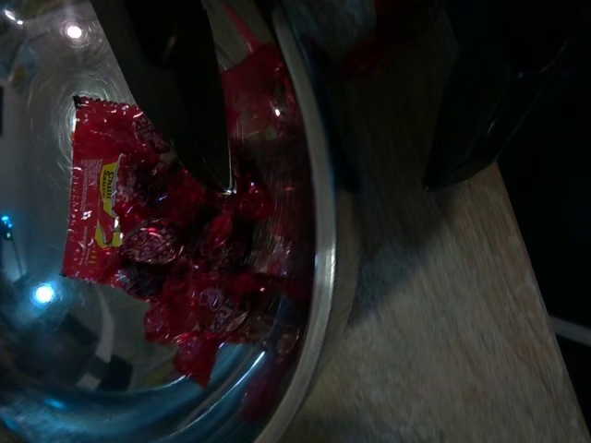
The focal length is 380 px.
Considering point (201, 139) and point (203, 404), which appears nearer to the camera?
point (201, 139)

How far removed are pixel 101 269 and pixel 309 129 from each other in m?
0.097

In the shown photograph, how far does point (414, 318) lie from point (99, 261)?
0.114 metres

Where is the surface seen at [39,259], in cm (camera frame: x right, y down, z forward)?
(-10.7, 1.8, 15.5)

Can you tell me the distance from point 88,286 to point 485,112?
0.152 metres

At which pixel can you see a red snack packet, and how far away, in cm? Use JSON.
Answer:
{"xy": [138, 213], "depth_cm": 12.1}

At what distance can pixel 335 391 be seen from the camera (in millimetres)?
153

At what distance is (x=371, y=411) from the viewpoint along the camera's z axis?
149 millimetres

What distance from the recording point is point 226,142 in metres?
0.093

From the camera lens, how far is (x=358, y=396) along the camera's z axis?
0.492 feet

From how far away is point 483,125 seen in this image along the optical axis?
74 mm

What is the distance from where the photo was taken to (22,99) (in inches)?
5.73

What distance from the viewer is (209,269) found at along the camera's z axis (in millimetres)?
119

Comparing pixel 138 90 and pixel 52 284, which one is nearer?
pixel 138 90

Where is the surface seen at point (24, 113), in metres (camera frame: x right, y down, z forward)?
(-0.107, -0.041, 0.146)

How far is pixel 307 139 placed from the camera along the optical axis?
74 mm

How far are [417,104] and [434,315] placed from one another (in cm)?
7.4

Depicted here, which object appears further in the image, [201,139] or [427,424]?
[427,424]
